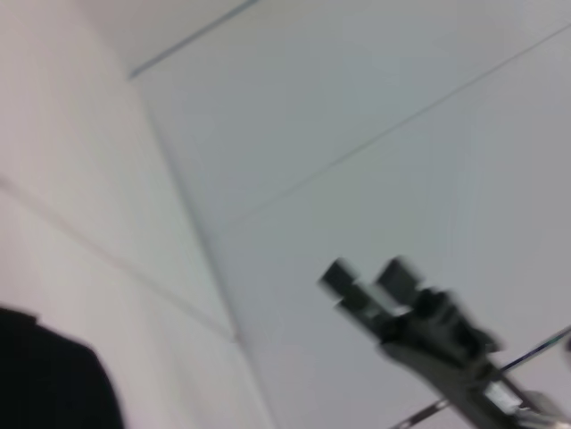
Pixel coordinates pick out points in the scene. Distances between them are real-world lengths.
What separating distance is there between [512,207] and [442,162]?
0.351 feet

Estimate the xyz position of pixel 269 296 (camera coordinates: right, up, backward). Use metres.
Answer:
(-0.013, -0.107, -0.735)

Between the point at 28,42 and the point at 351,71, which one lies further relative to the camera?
the point at 351,71

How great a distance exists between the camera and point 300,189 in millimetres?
784

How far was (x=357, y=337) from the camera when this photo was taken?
687mm

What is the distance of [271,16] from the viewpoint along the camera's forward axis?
0.936 metres

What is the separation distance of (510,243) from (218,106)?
0.490 metres

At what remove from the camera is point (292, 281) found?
73.3 centimetres

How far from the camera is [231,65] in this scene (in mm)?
918

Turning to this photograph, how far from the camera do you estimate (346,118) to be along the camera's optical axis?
0.807 meters

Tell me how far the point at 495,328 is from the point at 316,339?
21.5 cm

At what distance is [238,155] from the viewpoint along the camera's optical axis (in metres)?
0.839

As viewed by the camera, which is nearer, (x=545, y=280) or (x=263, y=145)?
(x=545, y=280)

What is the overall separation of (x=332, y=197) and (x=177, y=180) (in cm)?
25.2

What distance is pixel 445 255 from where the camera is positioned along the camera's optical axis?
0.688m

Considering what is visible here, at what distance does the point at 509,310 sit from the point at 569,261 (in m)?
0.098

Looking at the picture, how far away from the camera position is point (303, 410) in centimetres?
66.9

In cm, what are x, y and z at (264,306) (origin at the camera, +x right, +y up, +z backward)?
(-2.0, -12.0, -73.2)

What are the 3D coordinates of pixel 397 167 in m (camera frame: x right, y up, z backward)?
(0.163, 0.068, -0.753)

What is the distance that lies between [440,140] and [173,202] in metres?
0.388

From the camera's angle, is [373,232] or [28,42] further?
[373,232]
